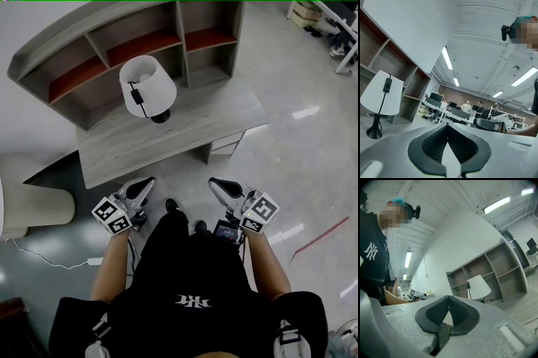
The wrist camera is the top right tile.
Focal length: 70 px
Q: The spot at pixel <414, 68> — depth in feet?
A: 1.8
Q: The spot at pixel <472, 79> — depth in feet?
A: 12.5
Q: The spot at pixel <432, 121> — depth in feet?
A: 9.8
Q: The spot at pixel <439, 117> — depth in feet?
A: 10.6
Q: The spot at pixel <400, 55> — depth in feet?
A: 1.5
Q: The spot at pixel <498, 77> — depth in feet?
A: 8.6
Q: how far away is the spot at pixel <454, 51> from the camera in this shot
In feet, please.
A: 7.7
